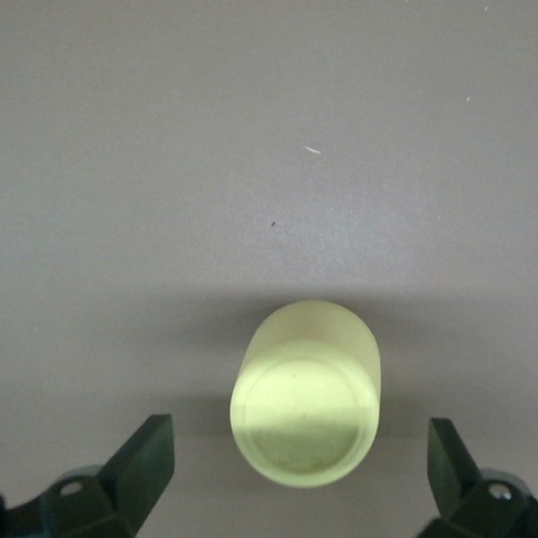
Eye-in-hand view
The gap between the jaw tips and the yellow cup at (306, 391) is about 15 mm.
